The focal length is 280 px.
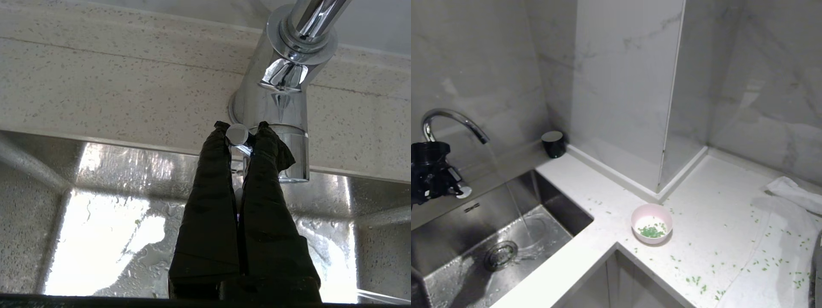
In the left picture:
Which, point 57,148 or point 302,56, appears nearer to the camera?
point 302,56

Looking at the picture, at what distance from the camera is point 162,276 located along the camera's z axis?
1.393ft

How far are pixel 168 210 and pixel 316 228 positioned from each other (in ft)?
0.80

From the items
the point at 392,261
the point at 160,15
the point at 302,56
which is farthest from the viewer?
the point at 392,261

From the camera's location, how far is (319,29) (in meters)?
0.17

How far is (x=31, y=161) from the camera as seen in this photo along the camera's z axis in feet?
1.00

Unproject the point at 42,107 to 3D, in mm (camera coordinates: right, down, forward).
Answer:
(-152, -43, 263)

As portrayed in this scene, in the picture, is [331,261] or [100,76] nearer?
[100,76]

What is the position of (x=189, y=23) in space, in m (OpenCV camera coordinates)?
(-0.014, -0.118, 0.257)

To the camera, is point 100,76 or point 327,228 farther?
point 327,228

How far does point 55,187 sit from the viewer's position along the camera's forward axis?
0.37m

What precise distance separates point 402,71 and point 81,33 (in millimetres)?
317

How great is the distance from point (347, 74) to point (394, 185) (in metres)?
0.12

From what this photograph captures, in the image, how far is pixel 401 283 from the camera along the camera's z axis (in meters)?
0.40

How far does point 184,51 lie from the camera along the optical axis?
0.909ft

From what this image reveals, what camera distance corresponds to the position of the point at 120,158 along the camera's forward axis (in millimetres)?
297

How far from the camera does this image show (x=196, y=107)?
0.28 metres

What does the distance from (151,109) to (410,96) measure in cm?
27.2

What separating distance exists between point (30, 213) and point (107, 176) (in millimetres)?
96

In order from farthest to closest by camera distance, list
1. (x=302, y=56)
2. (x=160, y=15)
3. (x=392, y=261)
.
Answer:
(x=392, y=261) > (x=160, y=15) > (x=302, y=56)

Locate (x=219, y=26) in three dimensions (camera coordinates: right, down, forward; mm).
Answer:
(13, -116, 259)

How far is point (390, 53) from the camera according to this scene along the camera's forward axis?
272mm

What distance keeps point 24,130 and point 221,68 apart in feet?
0.64
